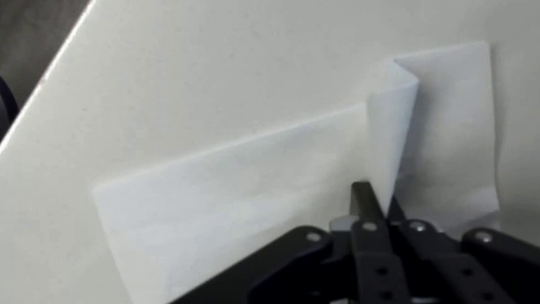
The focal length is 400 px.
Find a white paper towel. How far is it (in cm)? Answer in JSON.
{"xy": [197, 210], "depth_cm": 17.9}
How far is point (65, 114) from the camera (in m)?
0.171
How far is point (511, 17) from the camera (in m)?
0.153
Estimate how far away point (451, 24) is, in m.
0.155
